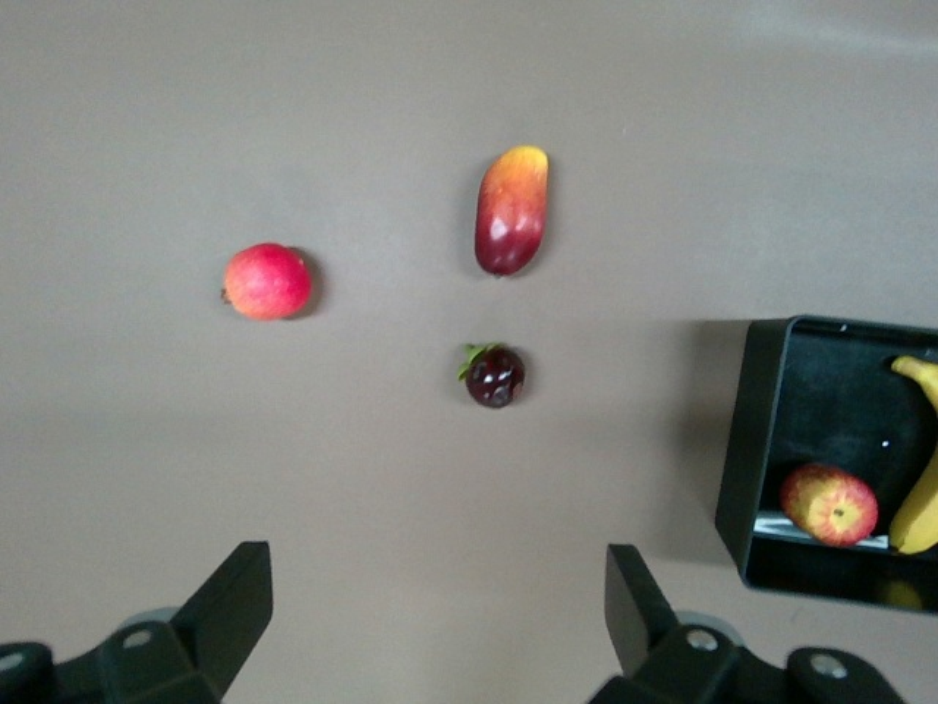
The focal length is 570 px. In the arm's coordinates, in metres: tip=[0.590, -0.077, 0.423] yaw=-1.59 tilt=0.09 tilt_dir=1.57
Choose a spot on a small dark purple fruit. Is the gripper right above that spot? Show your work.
Small dark purple fruit: at (493, 367)
Spot straight below the gripper: (498, 388)
Gap right in the image ≈ -0.004 m
Gap up in the image ≈ 0.020 m
Image right, in the arm's axes = (cos(yaw), sin(yaw)) = (cos(-1.59), sin(-1.59)) = (-0.019, -1.000)
Image up, in the arm's axes = (-sin(yaw), cos(yaw)) = (1.000, -0.019)
Move = gap right * image right + gap up * image up = -0.004 * (-0.019, -1.000) + 0.020 * (1.000, -0.019) = (0.020, 0.004) m
Target = tip + move = (0.590, -0.077) + (0.020, 0.004) = (0.610, -0.073) m
Length of the move = sqrt(0.020^2 + 0.004^2) = 0.02040 m
Lined up (within 0.02 m)? 0.02040 >= 0.02, so no
